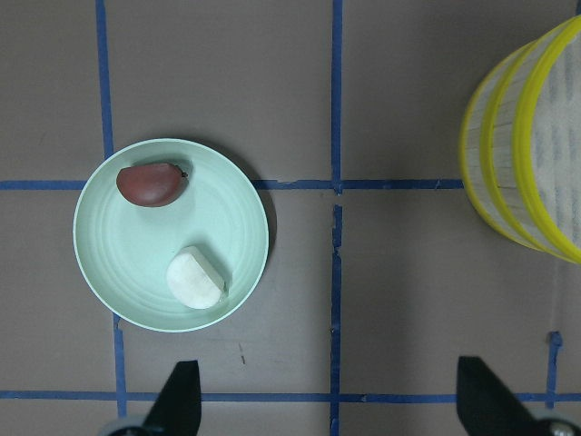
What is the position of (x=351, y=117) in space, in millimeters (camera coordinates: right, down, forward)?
(61, -106, 439)

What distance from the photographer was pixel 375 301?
0.461 m

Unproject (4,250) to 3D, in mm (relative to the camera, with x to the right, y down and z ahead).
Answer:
(-317, 33, 461)

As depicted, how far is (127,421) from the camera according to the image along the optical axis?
48.2cm

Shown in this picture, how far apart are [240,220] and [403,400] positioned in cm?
27.3

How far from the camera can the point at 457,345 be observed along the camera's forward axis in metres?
0.466

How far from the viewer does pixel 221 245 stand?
454mm

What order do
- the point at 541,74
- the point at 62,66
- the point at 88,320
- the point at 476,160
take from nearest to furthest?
the point at 541,74 < the point at 476,160 < the point at 62,66 < the point at 88,320

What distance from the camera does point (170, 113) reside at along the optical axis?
44.2cm

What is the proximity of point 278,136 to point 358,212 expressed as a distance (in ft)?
0.382

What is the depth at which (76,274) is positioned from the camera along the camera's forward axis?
463mm

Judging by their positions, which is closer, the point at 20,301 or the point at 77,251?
the point at 77,251

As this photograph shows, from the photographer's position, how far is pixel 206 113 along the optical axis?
0.441 meters

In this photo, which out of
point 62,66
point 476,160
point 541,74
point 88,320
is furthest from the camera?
point 88,320

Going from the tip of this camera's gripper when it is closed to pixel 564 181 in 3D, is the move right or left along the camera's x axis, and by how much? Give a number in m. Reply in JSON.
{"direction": "right", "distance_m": 0.215}

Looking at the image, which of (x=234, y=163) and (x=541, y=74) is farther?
(x=234, y=163)

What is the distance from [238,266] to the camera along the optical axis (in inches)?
17.86

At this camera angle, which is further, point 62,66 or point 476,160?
point 62,66

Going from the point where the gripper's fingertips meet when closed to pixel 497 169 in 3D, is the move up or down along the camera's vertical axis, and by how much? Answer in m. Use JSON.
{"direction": "up", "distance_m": 0.101}

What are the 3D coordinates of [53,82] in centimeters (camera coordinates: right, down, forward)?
(-25.1, -14.4, 43.9)

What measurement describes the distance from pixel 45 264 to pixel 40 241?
0.027 m

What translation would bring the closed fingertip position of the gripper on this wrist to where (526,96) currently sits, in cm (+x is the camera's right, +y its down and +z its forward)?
(16.8, -15.2, 16.3)

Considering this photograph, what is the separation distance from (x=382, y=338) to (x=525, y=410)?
0.363 metres

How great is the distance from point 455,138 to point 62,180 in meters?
0.419

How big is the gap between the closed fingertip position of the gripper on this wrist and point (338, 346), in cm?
32.1

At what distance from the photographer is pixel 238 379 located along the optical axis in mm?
475

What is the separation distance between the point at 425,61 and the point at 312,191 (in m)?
0.175
